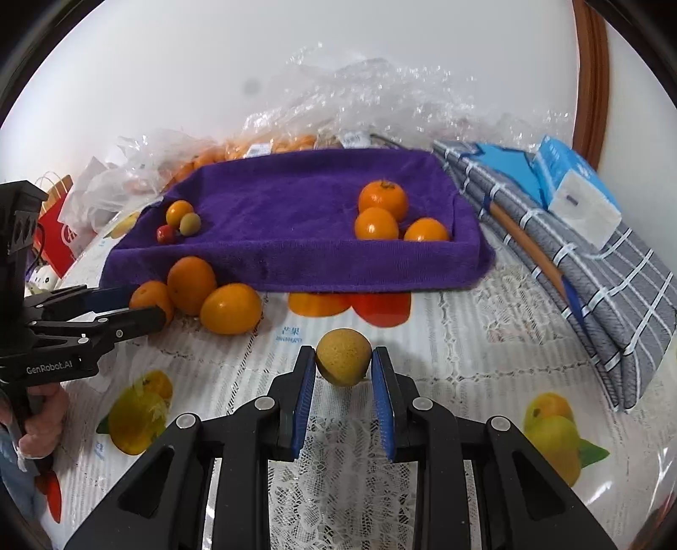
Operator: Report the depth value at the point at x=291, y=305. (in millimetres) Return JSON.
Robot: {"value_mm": 175}
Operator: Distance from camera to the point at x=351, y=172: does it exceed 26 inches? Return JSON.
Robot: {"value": false}
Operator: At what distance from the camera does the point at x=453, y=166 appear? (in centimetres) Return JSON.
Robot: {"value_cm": 24.5}
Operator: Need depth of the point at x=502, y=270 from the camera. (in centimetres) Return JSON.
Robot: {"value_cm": 18.3}
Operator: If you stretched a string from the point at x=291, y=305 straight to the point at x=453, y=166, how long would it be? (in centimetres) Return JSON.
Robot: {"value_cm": 22.4}
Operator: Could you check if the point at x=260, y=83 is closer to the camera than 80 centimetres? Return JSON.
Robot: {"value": true}
